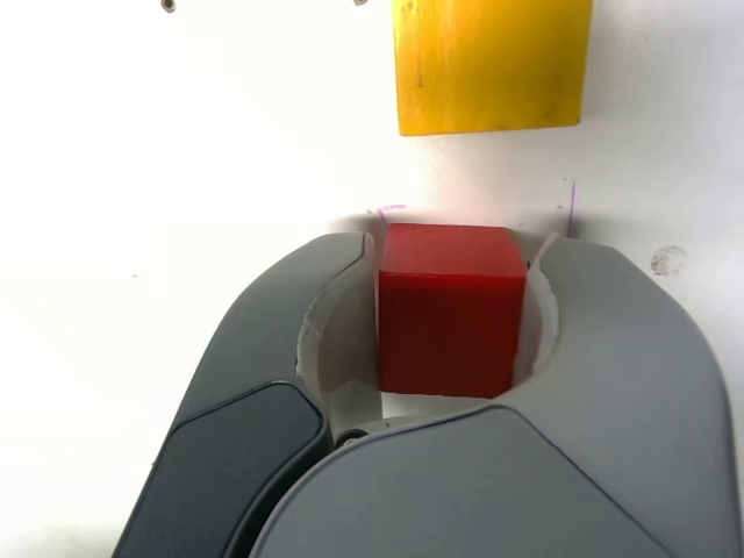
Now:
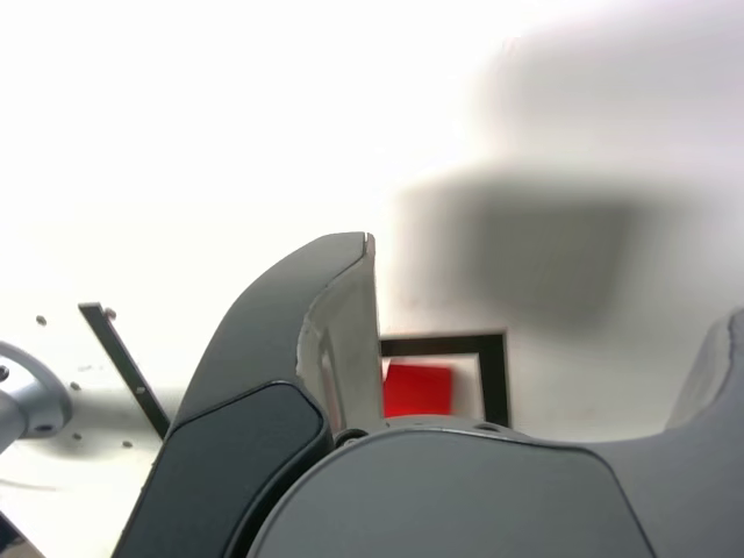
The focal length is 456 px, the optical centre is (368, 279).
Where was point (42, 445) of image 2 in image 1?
out of view
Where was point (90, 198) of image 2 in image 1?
out of view
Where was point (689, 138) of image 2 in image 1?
out of view
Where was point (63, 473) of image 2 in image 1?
out of view
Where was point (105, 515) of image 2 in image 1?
out of view
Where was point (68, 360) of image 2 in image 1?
out of view
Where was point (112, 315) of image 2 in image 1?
out of view
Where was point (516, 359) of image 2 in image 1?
out of view
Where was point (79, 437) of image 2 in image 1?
out of view
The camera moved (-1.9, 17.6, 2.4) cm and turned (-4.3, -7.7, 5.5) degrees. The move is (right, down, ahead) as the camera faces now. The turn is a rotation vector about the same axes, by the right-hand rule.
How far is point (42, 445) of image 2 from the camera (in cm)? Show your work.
Same point in image 1: out of view, so can't triangulate
Depth ≈ 42.7 cm
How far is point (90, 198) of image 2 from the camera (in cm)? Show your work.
Same point in image 1: out of view, so can't triangulate
Depth ≈ 27.0 cm
